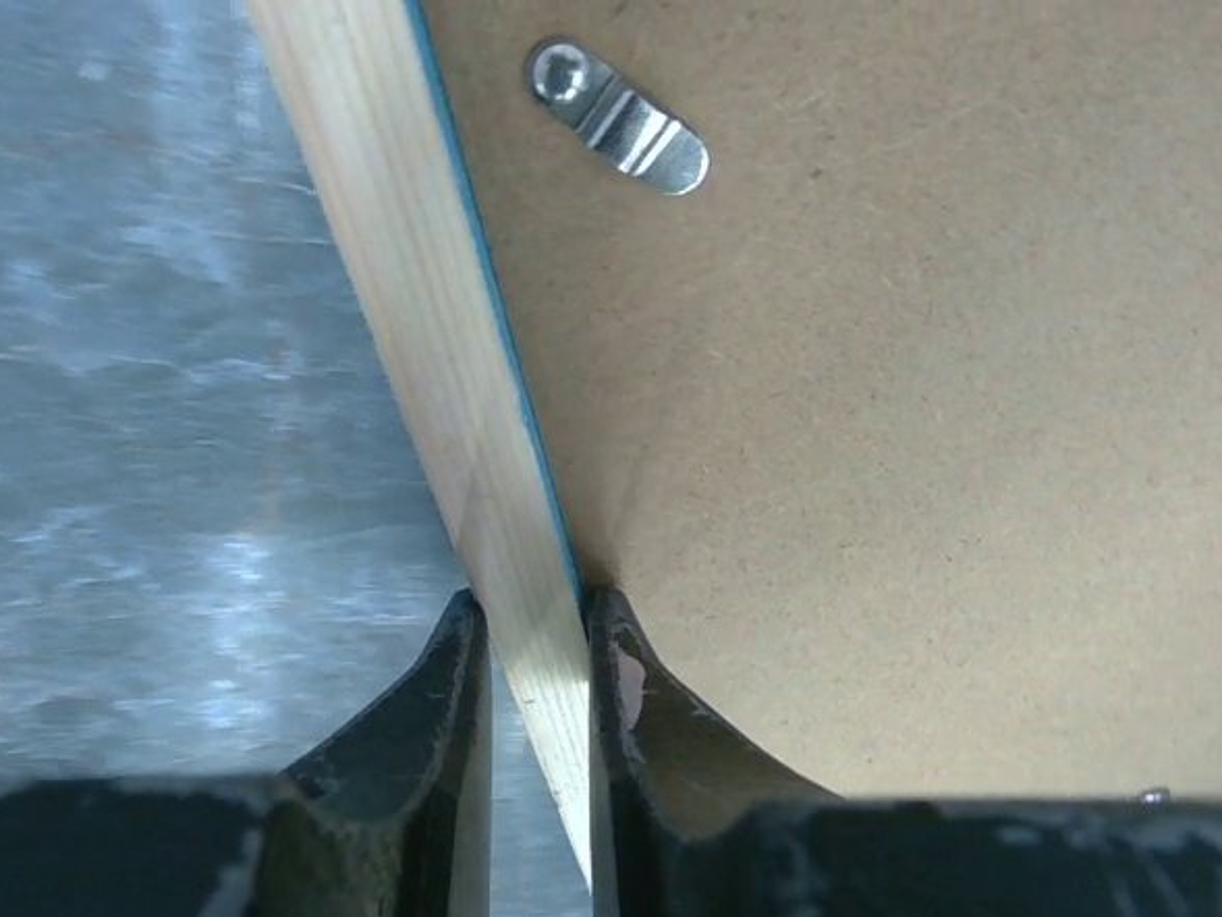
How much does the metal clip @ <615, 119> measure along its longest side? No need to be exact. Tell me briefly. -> Around 25mm long.
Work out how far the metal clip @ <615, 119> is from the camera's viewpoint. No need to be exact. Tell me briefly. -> Around 107mm.
